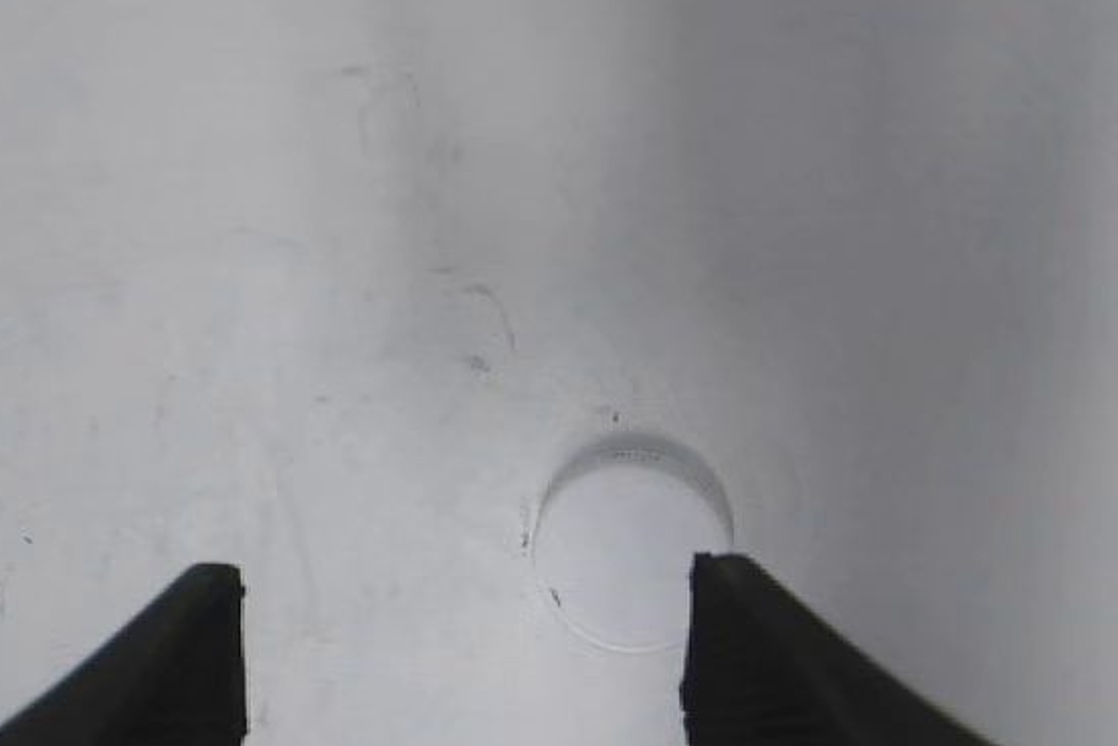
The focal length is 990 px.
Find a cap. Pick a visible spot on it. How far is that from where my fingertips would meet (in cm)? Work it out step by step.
Where the fingertips would meet: pixel (465, 634), depth ≈ 12.1 cm
Cap: pixel (631, 538), depth ≈ 20.2 cm
Forward = object depth − fingertip depth = 20.2 − 12.1 = 8.1 cm
Right of the fingertips ≈ 3.3 cm
Down from the fingertips ≈ -0.2 cm
Straight-line distance = √(forward² + right² + down²) = √(8.1² + 3.3² + (-0.2)²) = 8.7 cm
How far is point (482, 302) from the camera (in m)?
0.20
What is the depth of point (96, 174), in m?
0.21
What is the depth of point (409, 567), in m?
0.21
